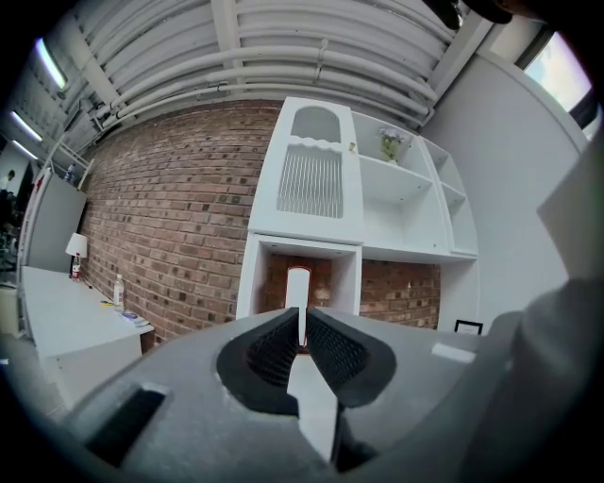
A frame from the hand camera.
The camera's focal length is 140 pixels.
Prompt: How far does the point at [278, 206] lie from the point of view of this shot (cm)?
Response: 36.0 cm

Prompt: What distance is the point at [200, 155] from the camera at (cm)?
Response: 74.5 cm

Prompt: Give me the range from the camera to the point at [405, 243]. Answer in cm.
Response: 64.1 cm

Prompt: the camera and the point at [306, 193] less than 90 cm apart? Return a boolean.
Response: True

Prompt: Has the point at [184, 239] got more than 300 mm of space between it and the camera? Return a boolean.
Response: True

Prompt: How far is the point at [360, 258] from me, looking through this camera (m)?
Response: 0.357 m

